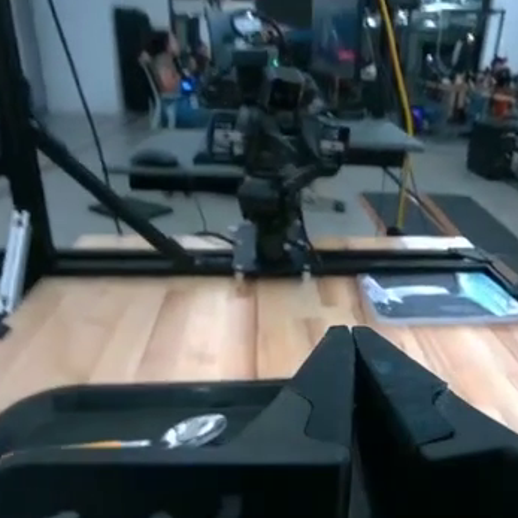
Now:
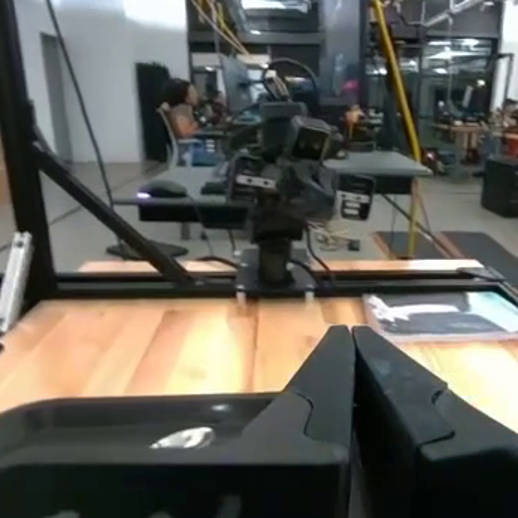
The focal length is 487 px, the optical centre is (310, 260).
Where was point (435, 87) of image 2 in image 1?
[424, 41]
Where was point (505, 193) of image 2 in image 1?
[490, 156]
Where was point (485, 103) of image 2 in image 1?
[474, 60]
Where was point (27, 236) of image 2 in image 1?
[25, 215]
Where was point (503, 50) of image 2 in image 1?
[495, 5]
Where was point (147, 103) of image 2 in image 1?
[126, 52]
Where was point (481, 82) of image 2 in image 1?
[470, 37]
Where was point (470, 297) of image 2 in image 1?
[461, 279]
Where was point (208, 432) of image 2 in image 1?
[220, 418]
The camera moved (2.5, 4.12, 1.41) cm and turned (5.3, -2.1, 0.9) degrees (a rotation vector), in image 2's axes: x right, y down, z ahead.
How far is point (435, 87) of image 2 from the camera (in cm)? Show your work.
Match in image 1: (424, 41)
Lens distortion: small
With the camera's turn undone = (424, 41) rotated by (-5.3, 2.1, -0.9) degrees = (435, 90)
Disparity in y = 90 − 87 = 3 px, too small to triangulate
Depth by eye ≈ 555.6 cm
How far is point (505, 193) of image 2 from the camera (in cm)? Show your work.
Match in image 1: (490, 156)
Lens distortion: small
With the camera's turn undone = (490, 156) rotated by (-5.3, 2.1, -0.9) degrees = (506, 198)
Disparity in y = 198 − 193 = 5 px, too small to triangulate
Depth by eye ≈ 489.3 cm
